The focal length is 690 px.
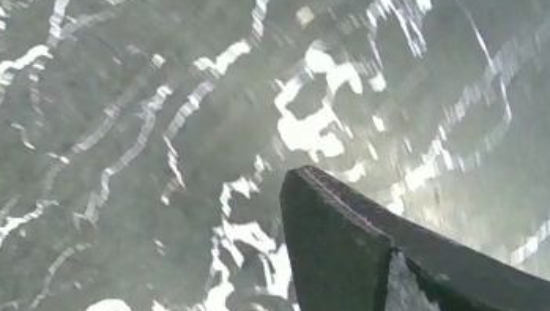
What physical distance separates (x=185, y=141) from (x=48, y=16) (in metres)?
0.09

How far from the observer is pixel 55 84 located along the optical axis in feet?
0.94

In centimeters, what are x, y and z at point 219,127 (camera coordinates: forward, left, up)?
(28.3, 2.3, 1.2)

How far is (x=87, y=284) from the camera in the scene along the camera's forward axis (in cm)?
28.0

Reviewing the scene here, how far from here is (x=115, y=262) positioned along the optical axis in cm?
28.0

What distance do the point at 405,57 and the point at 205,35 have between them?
80 millimetres

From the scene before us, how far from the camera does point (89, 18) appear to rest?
0.951 feet

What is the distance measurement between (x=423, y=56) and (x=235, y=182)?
88mm

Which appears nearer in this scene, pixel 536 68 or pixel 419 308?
pixel 419 308

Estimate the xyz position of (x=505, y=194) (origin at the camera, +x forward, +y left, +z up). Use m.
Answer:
(0.275, -0.081, -0.014)

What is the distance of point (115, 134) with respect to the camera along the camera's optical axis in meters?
0.28

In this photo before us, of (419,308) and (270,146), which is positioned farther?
(270,146)

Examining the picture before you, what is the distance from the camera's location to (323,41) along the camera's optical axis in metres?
0.28

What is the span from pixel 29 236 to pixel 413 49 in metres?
0.17

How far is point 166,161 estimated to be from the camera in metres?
0.28

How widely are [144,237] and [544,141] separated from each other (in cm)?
15.5

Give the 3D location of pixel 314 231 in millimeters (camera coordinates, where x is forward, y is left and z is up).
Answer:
(128, -6, -13)

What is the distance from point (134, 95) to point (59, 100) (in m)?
0.03

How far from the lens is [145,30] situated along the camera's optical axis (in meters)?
0.29

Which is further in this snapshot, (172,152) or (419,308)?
(172,152)

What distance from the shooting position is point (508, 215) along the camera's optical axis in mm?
275
